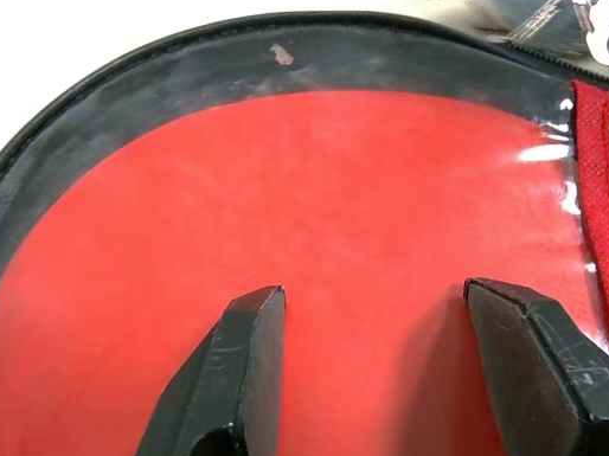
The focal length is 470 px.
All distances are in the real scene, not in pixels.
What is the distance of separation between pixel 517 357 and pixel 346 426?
4.0 centimetres

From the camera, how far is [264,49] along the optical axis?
0.485ft

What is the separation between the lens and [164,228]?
0.124m

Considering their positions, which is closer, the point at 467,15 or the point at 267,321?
the point at 267,321

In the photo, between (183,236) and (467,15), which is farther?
(467,15)

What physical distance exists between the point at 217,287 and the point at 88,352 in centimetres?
3.2

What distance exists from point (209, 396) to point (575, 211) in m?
0.106

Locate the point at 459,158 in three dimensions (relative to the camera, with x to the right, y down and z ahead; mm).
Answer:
(45, -20, 132)

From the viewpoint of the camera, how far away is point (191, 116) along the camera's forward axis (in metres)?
0.142

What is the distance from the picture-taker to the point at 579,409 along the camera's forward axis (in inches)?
2.34

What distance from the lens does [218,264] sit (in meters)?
0.119

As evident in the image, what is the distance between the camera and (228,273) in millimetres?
118

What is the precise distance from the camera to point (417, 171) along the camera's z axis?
131 millimetres

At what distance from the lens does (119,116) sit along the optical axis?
138 millimetres

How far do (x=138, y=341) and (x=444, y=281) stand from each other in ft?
0.245

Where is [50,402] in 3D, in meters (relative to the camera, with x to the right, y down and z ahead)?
(-0.055, 0.038, 0.103)

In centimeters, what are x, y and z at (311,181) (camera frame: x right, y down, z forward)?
(0.2, -1.3, 13.0)

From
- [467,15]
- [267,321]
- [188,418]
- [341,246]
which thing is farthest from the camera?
[467,15]

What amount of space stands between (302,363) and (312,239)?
1.27 inches

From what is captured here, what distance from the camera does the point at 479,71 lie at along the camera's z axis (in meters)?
0.144

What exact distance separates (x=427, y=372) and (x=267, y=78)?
9.9 cm

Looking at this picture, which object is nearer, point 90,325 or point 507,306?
point 507,306

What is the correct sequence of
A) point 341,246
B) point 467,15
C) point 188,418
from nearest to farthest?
point 188,418, point 341,246, point 467,15
